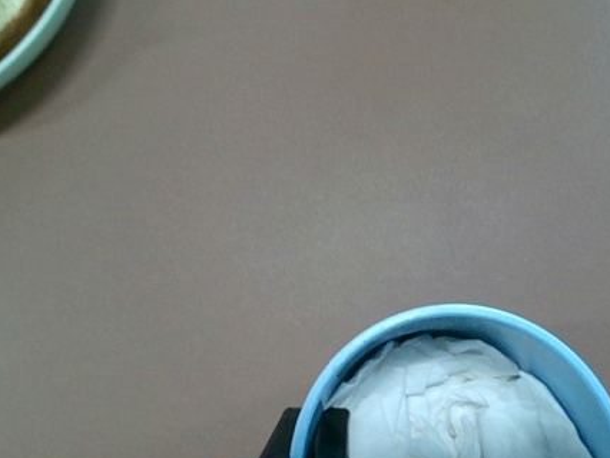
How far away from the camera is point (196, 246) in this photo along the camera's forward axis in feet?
0.824

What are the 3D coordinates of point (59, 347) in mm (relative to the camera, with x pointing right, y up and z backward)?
(-109, -53, -253)

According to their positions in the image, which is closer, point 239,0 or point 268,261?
point 268,261

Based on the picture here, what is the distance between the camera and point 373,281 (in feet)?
0.768

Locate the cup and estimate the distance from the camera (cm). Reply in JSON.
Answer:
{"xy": [597, 427], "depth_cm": 13.7}

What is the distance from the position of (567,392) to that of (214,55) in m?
0.212

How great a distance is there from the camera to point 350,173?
245 millimetres

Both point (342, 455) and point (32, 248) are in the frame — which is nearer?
point (342, 455)

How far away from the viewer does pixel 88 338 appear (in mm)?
252

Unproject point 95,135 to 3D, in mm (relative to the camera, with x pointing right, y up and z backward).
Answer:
(-99, 45, -271)

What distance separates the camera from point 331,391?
153 mm

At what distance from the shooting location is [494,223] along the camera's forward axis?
0.230m

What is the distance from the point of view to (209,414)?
235mm

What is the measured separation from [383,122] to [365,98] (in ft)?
0.047

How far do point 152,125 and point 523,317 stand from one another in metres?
0.188

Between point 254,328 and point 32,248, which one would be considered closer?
point 254,328

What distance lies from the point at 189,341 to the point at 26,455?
0.283 feet

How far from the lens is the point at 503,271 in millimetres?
225
